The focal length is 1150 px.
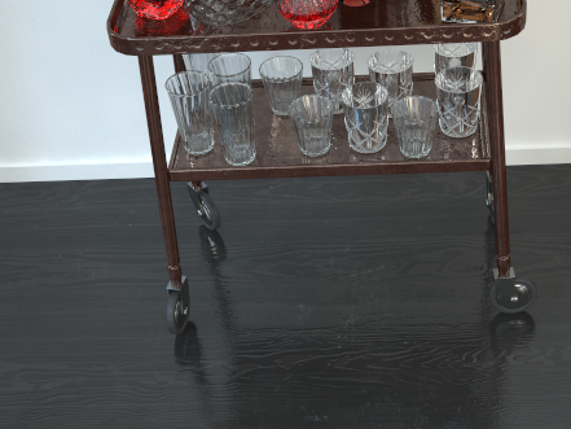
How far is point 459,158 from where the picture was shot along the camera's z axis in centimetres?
224

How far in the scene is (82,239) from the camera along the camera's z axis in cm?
283

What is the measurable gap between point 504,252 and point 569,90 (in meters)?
0.58

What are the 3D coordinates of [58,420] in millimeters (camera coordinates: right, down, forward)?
(-465, 424, 2379)

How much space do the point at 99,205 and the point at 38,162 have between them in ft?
0.70

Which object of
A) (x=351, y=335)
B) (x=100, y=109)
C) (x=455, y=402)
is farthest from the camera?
(x=100, y=109)

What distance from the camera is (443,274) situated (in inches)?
102

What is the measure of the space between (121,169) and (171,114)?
0.22 m

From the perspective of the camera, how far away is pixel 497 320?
2463 millimetres

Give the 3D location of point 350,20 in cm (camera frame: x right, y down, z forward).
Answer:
(12, -35, 211)

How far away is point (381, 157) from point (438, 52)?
29 centimetres

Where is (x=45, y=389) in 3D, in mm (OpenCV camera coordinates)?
(-505, 371, 2450)

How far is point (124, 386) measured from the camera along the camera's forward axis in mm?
2432

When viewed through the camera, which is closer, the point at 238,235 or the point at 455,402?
the point at 455,402

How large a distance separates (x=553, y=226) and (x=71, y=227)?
3.85ft

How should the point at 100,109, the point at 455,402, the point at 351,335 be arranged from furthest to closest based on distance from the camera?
the point at 100,109 → the point at 351,335 → the point at 455,402

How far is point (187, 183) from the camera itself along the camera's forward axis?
276 cm

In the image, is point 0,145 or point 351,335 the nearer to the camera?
point 351,335

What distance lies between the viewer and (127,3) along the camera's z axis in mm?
2233

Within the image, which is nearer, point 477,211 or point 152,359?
point 152,359

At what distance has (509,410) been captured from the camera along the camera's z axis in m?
2.27

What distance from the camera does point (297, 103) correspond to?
231 centimetres

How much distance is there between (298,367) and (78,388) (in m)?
0.47
